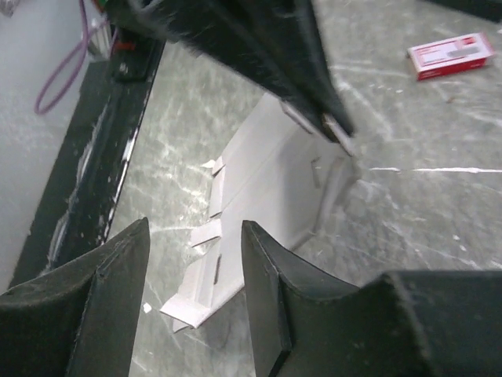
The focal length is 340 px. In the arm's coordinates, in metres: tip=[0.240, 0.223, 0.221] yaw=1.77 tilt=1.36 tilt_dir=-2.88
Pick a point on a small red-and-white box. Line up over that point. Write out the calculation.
Small red-and-white box: at (448, 56)
Where the gripper would land: (263, 304)
Offset right in the image ≈ 0.224 m
Offset up in the image ≈ 0.247 m
Image right, in the arm's axes = (cos(yaw), sin(yaw)) = (cos(1.77), sin(1.77)) = (-0.198, 0.980)
Image up, in the arm's axes = (-sin(yaw), cos(yaw)) = (-0.980, -0.198)
Move = offset right · image right + offset up · image up = 0.224 · (-0.198, 0.980) + 0.247 · (-0.980, -0.198) = (-0.286, 0.171) m
Target = tip + move = (0.240, 0.223) + (-0.286, 0.171) = (-0.046, 0.394) m
Length of the move = √((-0.286)² + 0.171²) = 0.333 m
Already lined up (within 0.02 m)? 0.333 ≥ 0.02, so no
